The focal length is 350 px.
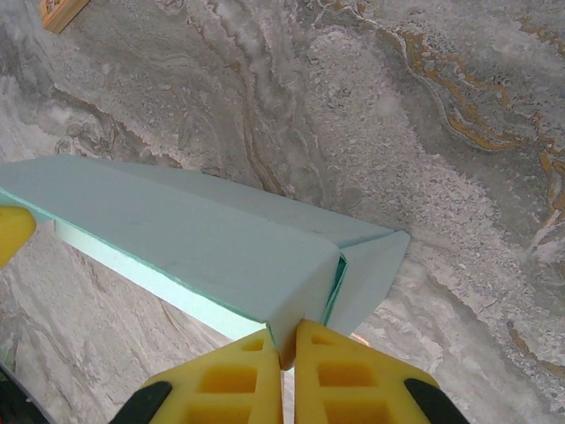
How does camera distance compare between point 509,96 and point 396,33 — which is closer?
point 509,96

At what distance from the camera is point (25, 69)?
1.264ft

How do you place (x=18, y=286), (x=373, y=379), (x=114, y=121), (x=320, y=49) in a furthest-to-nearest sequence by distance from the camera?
1. (x=18, y=286)
2. (x=114, y=121)
3. (x=320, y=49)
4. (x=373, y=379)

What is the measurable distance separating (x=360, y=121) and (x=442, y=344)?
0.428 feet

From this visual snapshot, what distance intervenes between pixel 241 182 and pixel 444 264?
139 mm

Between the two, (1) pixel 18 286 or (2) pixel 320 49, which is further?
(1) pixel 18 286

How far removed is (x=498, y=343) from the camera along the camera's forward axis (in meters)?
0.169

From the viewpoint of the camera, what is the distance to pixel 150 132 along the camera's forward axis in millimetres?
287

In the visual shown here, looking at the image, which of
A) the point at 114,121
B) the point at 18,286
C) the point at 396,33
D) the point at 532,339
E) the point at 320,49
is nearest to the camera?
the point at 532,339

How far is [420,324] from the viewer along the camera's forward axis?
0.611 ft

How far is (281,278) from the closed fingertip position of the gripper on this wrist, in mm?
17

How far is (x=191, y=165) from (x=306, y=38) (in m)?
0.123

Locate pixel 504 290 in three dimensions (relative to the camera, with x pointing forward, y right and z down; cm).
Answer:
(16.7, 10.8, 3.8)

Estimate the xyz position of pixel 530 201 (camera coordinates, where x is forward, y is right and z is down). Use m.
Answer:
(0.162, 0.117, -0.005)

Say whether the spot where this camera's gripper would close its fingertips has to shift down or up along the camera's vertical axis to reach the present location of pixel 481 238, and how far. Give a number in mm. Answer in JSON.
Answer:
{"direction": "up", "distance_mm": 22}

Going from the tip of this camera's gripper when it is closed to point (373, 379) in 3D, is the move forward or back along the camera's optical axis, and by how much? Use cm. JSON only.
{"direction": "back", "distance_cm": 2.8}

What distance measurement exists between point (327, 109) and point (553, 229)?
5.19 inches

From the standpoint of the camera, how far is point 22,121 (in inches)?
15.34

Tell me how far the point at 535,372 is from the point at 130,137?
12.64 inches

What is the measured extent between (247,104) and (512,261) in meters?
0.184

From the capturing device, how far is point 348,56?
0.204 metres

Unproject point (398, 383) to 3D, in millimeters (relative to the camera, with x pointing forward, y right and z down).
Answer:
(62, 21, 31)

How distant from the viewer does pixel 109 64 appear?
0.313 metres

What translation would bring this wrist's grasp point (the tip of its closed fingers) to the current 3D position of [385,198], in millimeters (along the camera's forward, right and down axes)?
(101, 56, -43)

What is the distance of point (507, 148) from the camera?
0.166m

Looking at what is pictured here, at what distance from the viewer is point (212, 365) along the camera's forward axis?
71 millimetres

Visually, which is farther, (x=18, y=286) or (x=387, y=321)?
(x=18, y=286)
